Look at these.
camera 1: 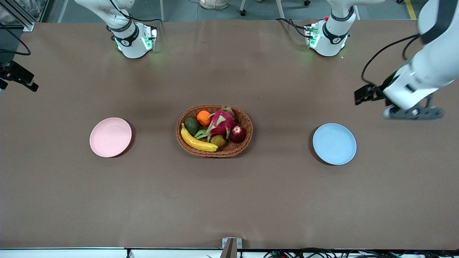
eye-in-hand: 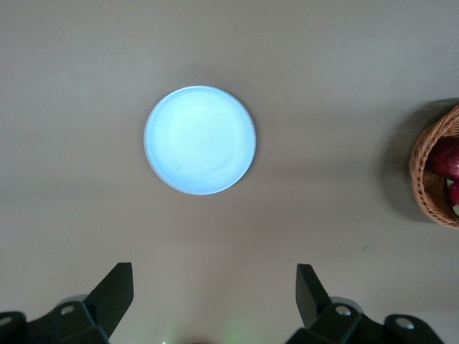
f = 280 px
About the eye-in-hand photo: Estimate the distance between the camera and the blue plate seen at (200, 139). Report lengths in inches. 20.7 inches.
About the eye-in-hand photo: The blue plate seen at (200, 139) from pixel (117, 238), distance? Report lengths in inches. 11.0 inches.
